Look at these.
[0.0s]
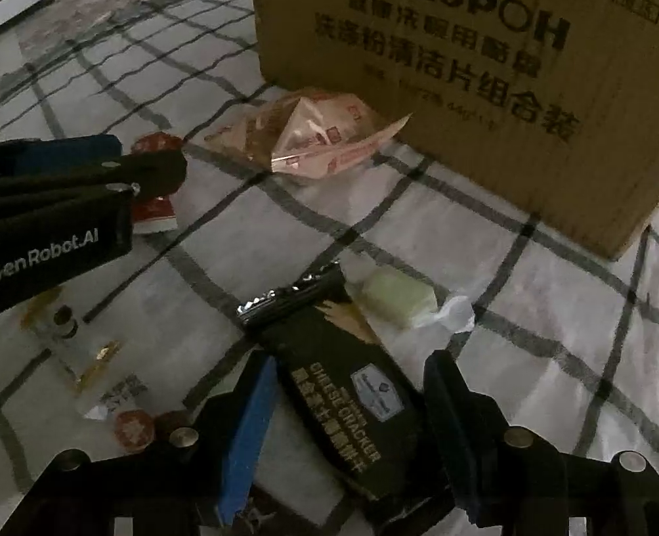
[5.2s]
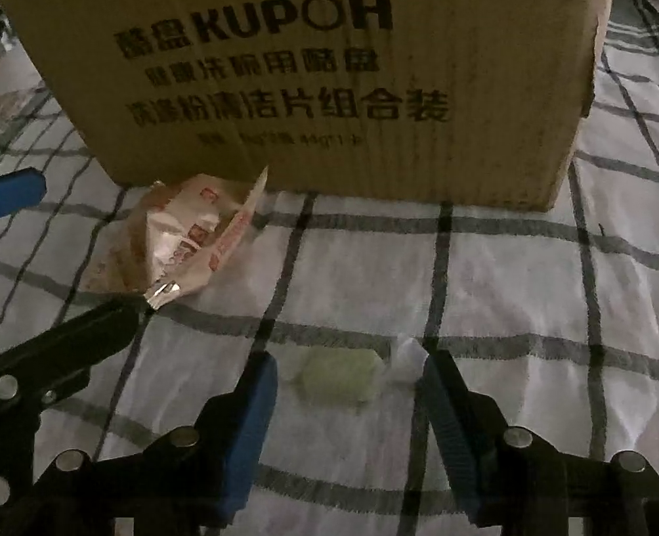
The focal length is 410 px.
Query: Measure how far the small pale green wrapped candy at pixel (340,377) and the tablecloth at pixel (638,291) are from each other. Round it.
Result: 12 cm.
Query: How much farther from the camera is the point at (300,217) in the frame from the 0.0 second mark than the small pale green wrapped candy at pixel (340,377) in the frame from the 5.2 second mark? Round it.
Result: 4 cm.
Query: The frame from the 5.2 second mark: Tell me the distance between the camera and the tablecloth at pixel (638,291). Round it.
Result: 12 cm.
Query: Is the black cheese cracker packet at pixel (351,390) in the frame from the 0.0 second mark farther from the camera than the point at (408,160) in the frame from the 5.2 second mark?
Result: No.
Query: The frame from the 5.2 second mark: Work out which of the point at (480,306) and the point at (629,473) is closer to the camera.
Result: The point at (629,473).
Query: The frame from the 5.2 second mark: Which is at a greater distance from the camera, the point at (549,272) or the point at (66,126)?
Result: The point at (66,126).
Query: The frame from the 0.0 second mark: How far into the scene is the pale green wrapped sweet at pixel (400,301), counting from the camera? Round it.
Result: 14 cm.
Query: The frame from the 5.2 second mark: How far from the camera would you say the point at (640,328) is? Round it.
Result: 11 cm.
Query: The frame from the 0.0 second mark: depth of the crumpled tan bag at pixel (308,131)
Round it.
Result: 15 cm.
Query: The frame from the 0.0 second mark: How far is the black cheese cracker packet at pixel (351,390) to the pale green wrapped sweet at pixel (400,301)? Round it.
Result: 4 cm.
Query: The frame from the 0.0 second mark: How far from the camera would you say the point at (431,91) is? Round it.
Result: 16 cm.
